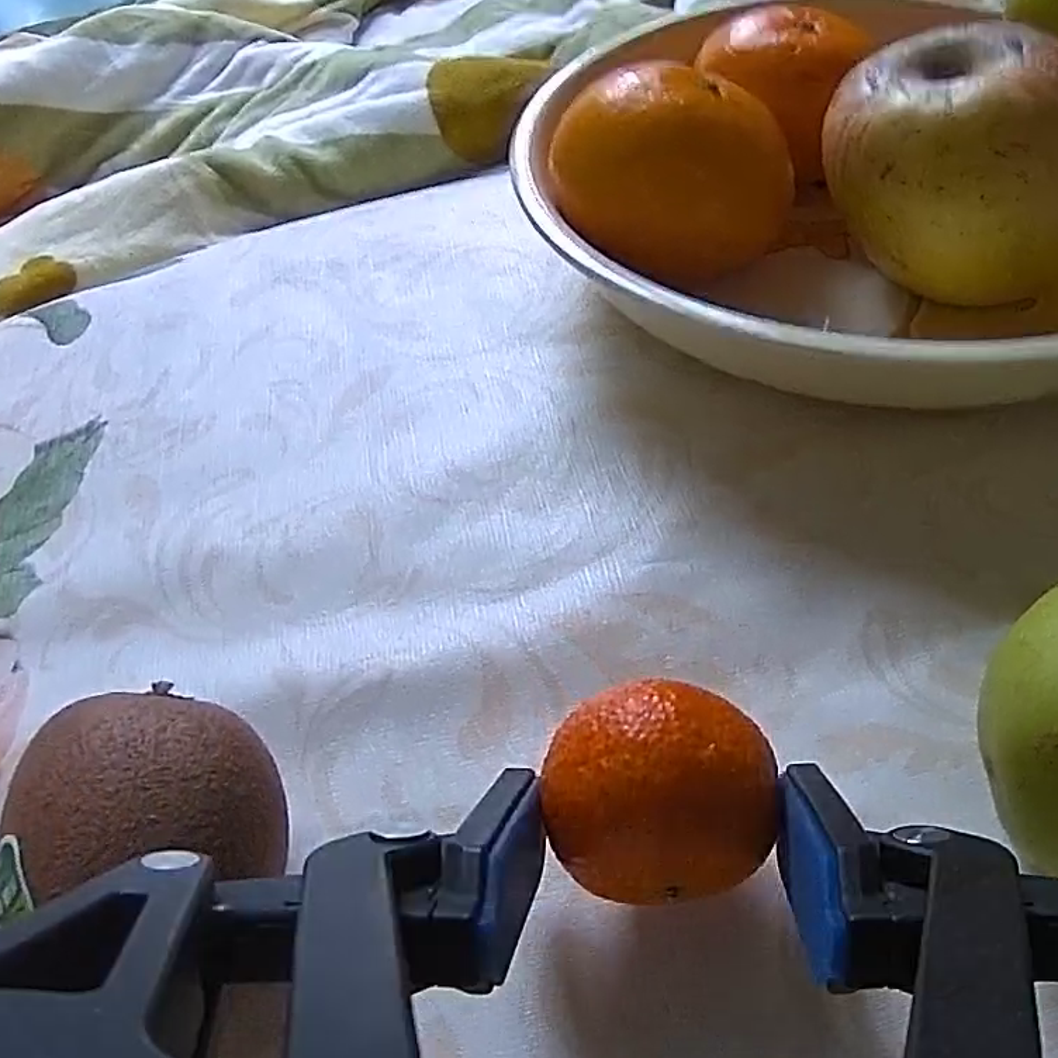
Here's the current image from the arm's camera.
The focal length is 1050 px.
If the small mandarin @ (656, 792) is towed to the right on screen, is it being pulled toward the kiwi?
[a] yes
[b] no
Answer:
b
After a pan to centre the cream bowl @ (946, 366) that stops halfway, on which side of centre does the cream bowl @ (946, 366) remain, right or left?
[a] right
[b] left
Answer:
a
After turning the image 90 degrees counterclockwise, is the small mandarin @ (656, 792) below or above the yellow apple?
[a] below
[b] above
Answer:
a
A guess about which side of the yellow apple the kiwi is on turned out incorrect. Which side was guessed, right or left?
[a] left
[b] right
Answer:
b
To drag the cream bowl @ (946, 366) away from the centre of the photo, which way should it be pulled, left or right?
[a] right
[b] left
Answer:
a
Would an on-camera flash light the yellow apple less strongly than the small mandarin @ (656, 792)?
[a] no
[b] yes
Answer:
b
